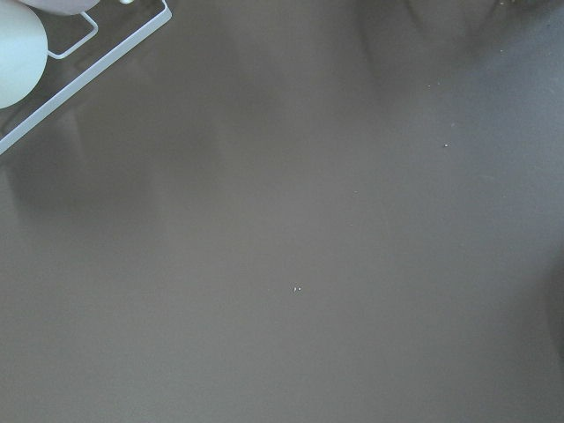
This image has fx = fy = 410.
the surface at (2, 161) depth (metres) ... 0.353
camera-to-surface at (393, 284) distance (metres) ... 0.347
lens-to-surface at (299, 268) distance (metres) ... 0.348
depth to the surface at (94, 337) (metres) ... 0.349
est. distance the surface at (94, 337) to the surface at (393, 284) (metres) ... 0.258
